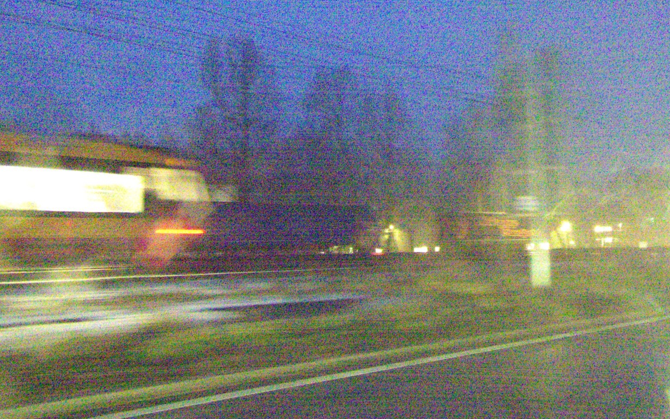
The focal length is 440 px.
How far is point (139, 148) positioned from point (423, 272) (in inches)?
346

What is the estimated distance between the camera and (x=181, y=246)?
1350 cm

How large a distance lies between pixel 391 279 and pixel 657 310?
5.06m

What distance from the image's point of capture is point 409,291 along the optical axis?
8702 millimetres

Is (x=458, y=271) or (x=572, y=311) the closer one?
(x=572, y=311)

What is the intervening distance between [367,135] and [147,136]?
33.2m

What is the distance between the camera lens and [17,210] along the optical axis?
11.6 metres

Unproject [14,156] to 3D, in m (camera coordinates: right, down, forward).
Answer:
(-8.19, -1.29, 11.71)

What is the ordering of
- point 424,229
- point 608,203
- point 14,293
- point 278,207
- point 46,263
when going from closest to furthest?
point 14,293
point 46,263
point 608,203
point 278,207
point 424,229

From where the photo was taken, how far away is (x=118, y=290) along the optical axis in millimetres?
7915

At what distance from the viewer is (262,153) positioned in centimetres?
4253

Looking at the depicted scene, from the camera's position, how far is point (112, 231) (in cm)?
1253

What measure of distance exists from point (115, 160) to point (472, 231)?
33040mm

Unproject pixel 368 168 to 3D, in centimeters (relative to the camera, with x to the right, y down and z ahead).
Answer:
(348, -394, 4425)

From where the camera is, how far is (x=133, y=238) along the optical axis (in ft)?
41.9

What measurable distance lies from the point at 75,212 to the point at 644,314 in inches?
525

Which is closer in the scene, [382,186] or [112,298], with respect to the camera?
[112,298]

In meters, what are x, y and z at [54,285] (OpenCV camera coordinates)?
(-4.89, 1.28, 7.88)

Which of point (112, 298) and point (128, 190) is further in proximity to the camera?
point (128, 190)

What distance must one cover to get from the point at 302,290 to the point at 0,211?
8340 millimetres

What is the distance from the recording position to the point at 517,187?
9955mm

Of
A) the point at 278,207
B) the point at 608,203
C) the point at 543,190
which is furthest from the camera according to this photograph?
the point at 278,207

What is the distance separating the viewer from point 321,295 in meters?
8.36
